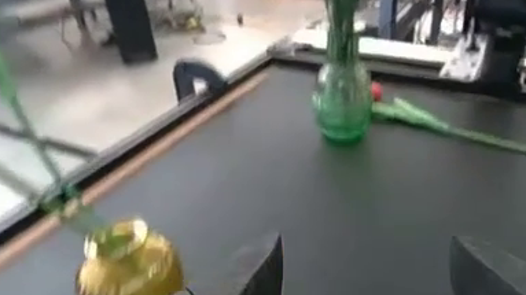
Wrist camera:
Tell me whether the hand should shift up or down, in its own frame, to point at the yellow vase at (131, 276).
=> down
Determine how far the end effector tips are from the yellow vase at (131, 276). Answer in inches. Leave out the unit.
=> 8.3
